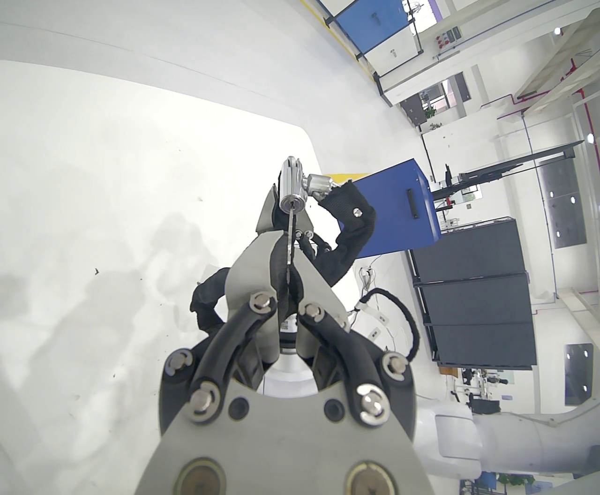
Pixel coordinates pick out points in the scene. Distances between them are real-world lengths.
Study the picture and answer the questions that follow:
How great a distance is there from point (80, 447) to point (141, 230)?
0.23 m

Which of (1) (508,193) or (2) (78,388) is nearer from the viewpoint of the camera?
(2) (78,388)

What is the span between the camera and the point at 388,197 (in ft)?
3.51

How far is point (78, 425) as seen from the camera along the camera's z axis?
0.19 m

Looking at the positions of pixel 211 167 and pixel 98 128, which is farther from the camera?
pixel 211 167

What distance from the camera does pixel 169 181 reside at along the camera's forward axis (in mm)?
318

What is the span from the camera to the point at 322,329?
8.3 cm

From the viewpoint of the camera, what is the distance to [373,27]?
3518mm

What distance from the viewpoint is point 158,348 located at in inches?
10.37

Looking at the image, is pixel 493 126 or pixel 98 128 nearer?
pixel 98 128

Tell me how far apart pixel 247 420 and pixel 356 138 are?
3.54 meters

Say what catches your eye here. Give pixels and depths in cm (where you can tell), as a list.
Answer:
- key [290, 230]
- silver lock [294, 185]: 16.1 cm

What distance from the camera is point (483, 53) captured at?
3680 mm

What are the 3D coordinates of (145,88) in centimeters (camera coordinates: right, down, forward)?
(-20.8, -24.0, 31.3)

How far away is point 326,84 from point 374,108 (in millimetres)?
2116

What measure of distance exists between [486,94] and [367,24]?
3.45 metres

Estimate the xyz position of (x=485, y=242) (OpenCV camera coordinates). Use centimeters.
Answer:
(298.7, -13.2, 323.4)

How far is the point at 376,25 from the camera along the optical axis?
3.47 m
